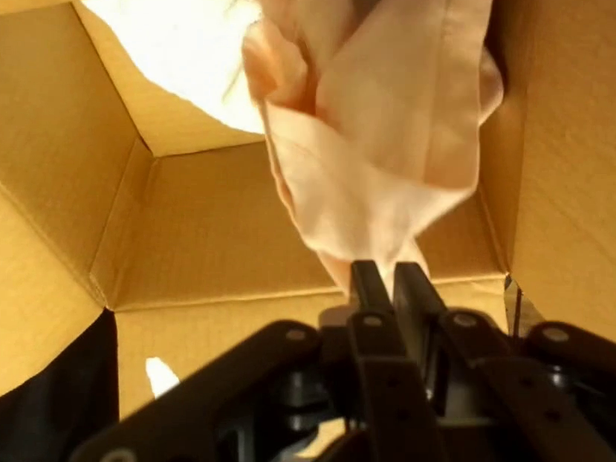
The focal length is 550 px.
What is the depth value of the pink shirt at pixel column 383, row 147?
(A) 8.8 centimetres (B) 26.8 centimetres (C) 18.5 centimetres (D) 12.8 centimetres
C
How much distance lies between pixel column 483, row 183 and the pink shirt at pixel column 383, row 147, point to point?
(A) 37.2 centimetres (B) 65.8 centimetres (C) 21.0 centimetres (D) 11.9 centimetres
C
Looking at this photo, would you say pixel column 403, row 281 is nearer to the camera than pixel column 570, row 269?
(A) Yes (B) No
A
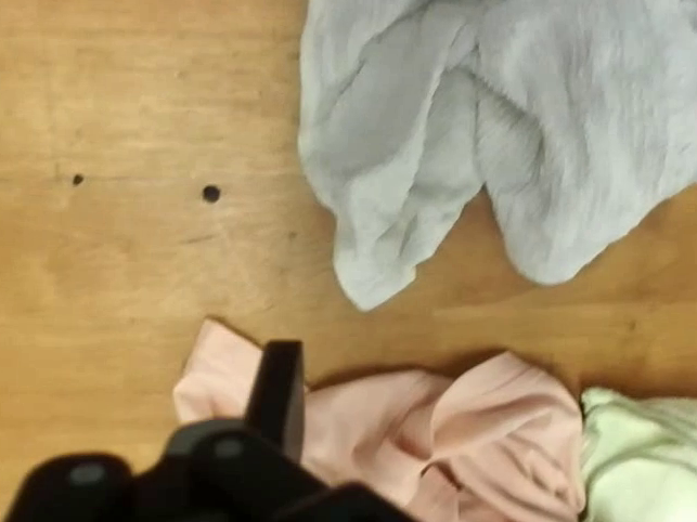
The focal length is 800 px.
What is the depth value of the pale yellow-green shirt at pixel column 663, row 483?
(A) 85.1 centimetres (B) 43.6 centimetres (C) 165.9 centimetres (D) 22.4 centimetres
B
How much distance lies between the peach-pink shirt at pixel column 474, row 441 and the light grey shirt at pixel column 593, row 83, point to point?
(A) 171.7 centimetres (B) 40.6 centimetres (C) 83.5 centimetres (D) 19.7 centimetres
D
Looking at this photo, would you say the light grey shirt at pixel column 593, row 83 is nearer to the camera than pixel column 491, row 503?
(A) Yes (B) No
A
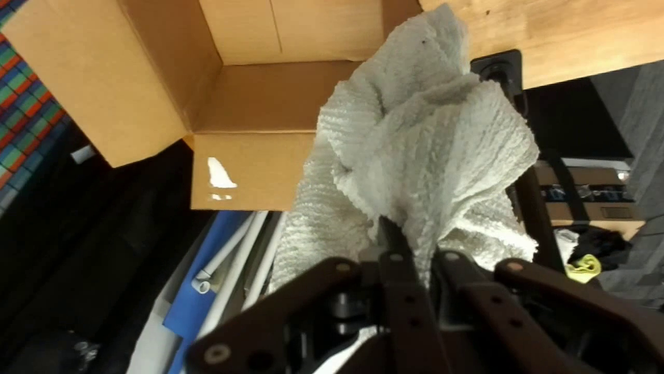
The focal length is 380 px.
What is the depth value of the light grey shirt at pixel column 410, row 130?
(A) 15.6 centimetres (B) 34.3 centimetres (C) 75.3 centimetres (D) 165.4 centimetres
A
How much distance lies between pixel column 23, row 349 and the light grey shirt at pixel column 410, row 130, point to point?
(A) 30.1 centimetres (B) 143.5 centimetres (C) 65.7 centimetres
C
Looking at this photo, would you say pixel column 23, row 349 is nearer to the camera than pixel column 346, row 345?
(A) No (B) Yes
A
